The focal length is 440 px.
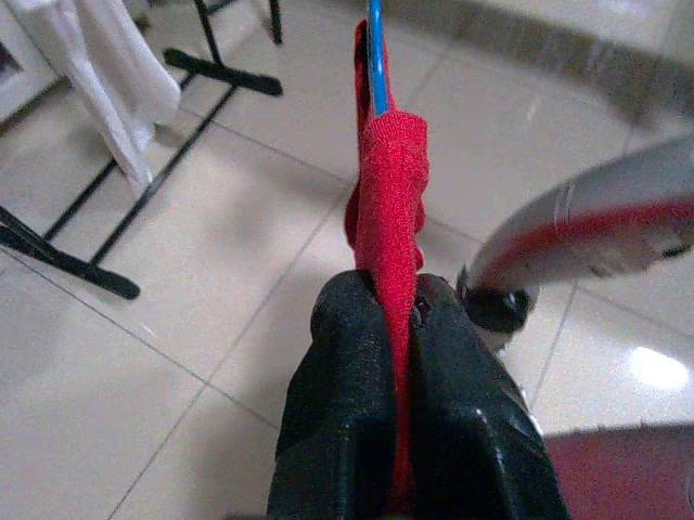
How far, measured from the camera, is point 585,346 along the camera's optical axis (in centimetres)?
84.6

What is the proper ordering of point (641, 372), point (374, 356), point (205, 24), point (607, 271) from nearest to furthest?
point (374, 356) < point (607, 271) < point (641, 372) < point (205, 24)

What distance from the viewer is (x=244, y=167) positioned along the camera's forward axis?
3.443 ft

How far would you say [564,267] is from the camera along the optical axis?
41.7cm

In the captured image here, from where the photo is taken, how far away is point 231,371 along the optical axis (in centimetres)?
83.3

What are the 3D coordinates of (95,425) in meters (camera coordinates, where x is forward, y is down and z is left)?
(0.789, 0.299, 0.466)

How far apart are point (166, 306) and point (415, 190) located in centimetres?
89.2

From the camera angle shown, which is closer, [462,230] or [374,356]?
[374,356]

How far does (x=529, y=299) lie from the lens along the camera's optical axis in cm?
53.0

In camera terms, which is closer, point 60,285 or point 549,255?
point 549,255

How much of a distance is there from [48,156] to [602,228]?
3.919 ft

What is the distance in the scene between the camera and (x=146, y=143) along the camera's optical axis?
3.483 feet

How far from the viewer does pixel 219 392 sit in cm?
81.7

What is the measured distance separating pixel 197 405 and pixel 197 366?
0.237 ft

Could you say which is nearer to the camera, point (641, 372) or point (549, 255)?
point (549, 255)

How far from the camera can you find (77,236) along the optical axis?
95.6 cm

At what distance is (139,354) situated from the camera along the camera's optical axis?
84.3 centimetres

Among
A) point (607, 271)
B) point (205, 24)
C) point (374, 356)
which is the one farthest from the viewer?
point (205, 24)

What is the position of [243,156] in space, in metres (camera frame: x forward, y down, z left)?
(1.066, -0.253, 0.267)

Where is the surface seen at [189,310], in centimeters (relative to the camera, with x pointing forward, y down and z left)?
(88.2, 10.1, 33.0)

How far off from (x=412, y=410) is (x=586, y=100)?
1.331m

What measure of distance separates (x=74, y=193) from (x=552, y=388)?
43.57 inches

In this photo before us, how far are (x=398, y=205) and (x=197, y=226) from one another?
95.2 centimetres
